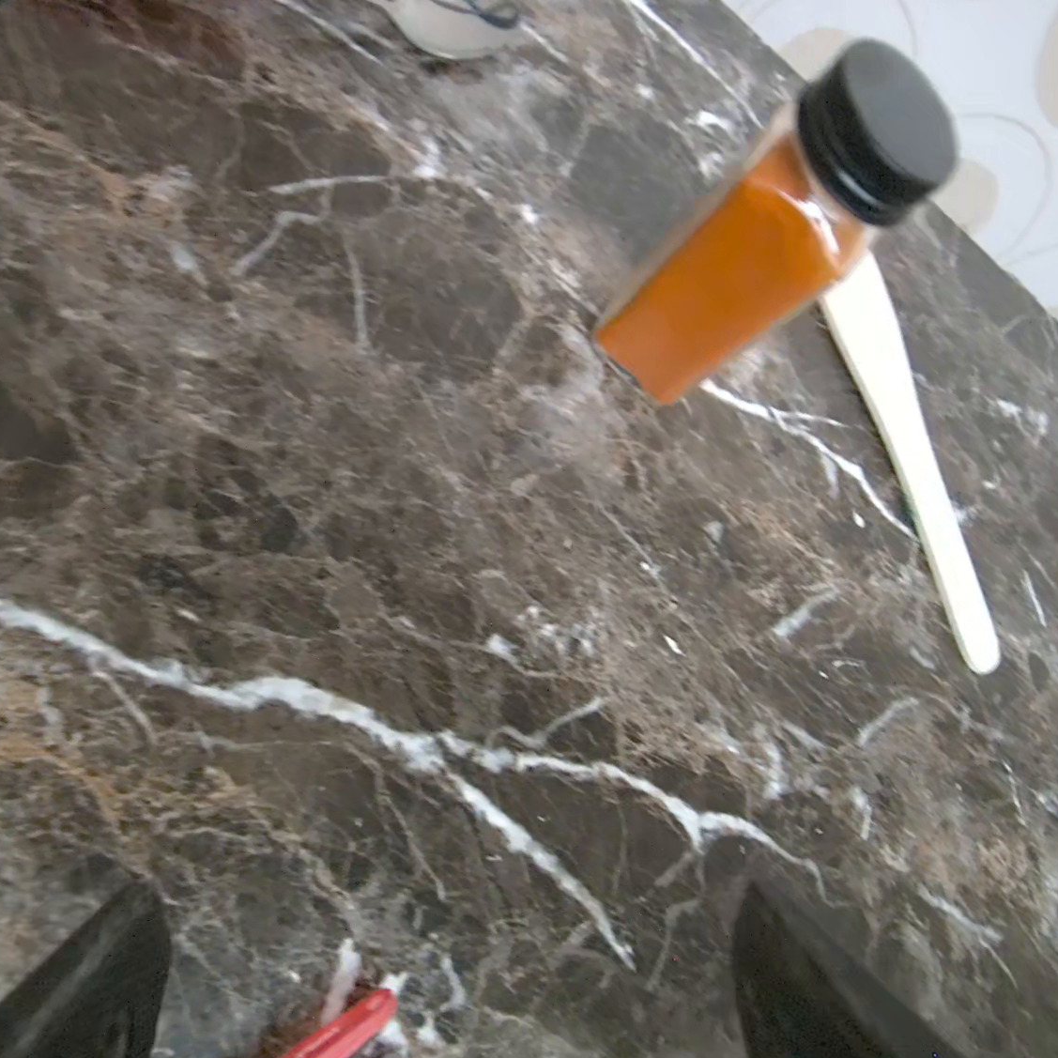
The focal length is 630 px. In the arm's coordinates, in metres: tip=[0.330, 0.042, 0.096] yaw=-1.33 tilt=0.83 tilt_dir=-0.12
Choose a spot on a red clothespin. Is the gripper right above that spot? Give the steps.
Red clothespin: at (326, 1053)
Spot straight below the gripper: (333, 848)
Error right in the image: about -0.002 m
Error up in the image: about -0.042 m
Image right, in the arm's axes = (cos(yaw), sin(yaw)) = (cos(-1.33), sin(-1.33)) = (0.238, -0.971)
Image up, in the arm's axes = (-sin(yaw), cos(yaw)) = (0.971, 0.238)
Move = error right * image right + error up * image up = -0.002 * (0.238, -0.971) + (-0.042) * (0.971, 0.238) = (-0.041, -0.008) m
New position = tip + move = (0.330, 0.042) + (-0.041, -0.008) = (0.289, 0.034) m
Distance to move = sqrt((-0.041)^2 + (-0.008)^2) = 0.042 m
Lined up (within 0.02 m)? 0.042 >= 0.02, so no
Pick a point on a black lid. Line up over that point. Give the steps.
Black lid: at (877, 130)
Spot straight below the gripper: (333, 848)
Error right in the image: about 0.106 m
Error up in the image: about 0.159 m
Image right, in the arm's axes = (cos(yaw), sin(yaw)) = (cos(-1.33), sin(-1.33)) = (0.238, -0.971)
Image up, in the arm's axes = (-sin(yaw), cos(yaw)) = (0.971, 0.238)
Move = error right * image right + error up * image up = 0.106 * (0.238, -0.971) + 0.159 * (0.971, 0.238) = (0.180, -0.065) m
New position = tip + move = (0.330, 0.042) + (0.180, -0.065) = (0.510, -0.023) m
Distance to move = sqrt(0.180^2 + (-0.065)^2) = 0.191 m
Lined up before moving (within 0.02 m)? 0.191 >= 0.02, so no
